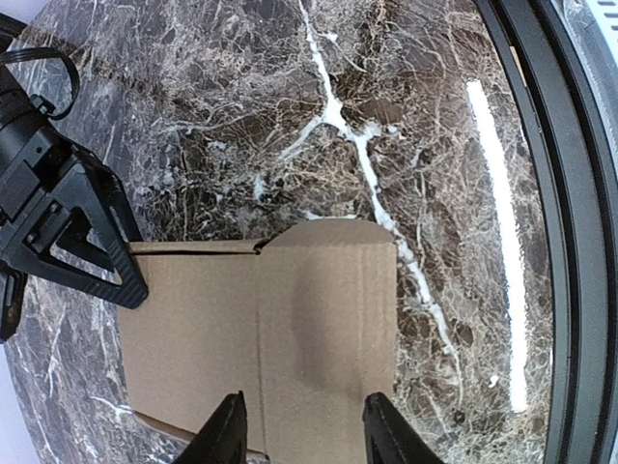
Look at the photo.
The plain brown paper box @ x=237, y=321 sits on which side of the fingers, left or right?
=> left
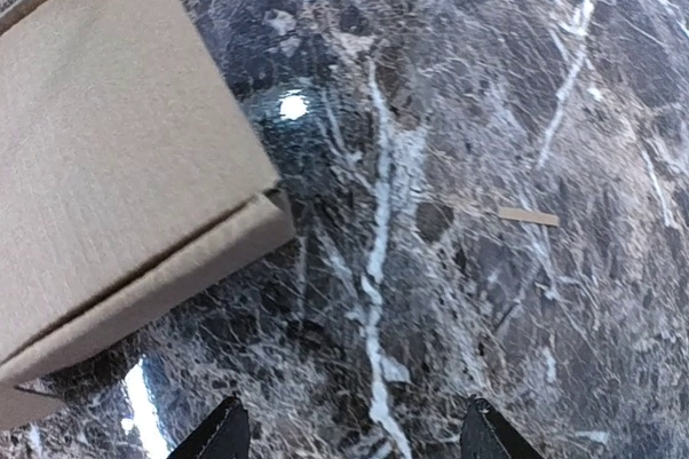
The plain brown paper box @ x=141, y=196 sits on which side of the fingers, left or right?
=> left
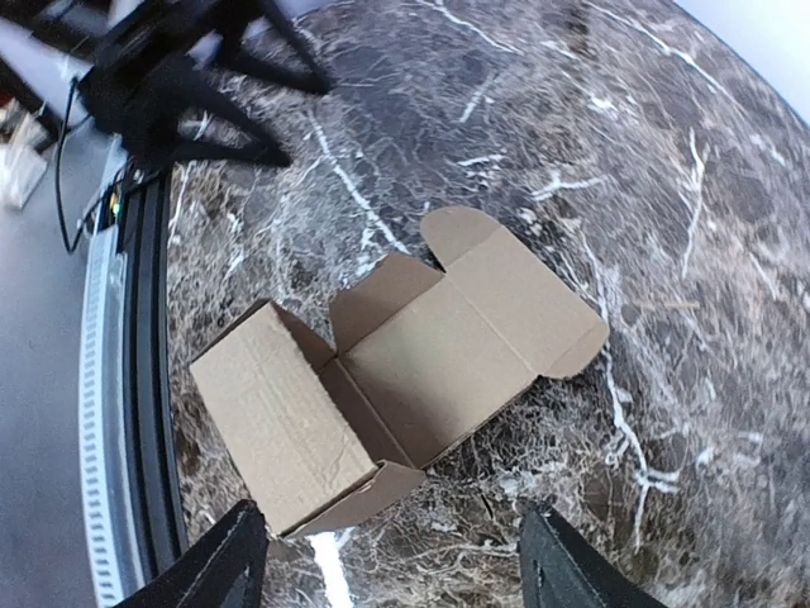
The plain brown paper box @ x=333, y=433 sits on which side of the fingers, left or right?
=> left
